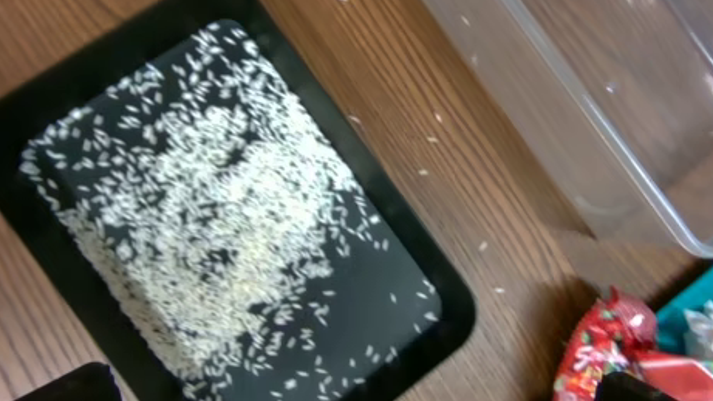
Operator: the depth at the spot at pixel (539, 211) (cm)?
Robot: 35.1cm
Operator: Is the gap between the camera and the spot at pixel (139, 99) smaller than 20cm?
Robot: no
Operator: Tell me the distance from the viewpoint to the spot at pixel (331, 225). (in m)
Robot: 0.329m
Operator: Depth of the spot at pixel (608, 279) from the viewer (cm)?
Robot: 35.1cm
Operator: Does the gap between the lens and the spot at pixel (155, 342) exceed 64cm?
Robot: no
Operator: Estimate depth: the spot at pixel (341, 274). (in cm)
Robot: 32.6cm
